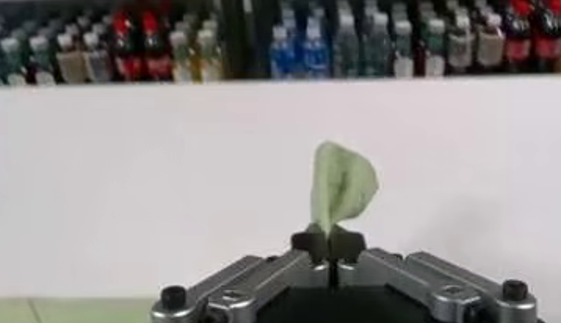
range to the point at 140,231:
35.3 cm.
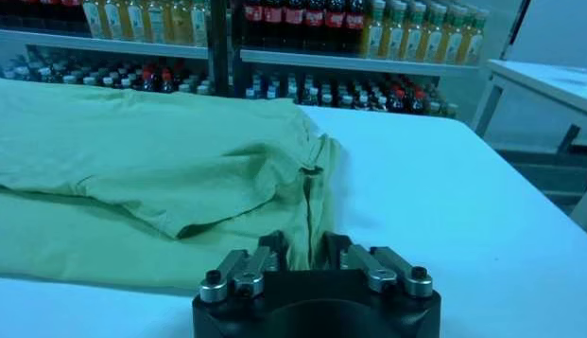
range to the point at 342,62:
129.5 cm.
